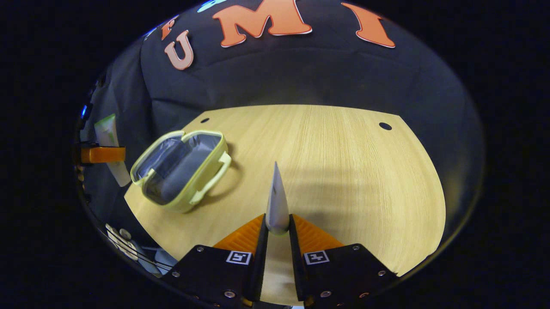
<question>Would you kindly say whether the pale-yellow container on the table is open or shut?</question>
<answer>Open</answer>
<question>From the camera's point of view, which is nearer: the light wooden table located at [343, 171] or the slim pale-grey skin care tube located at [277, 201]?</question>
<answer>slim pale-grey skin care tube</answer>
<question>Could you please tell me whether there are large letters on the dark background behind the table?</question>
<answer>Yes, there are.</answer>
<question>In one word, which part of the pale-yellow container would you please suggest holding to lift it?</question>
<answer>Handle</answer>
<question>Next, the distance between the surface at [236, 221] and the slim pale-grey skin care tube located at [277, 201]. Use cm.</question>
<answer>17.9</answer>
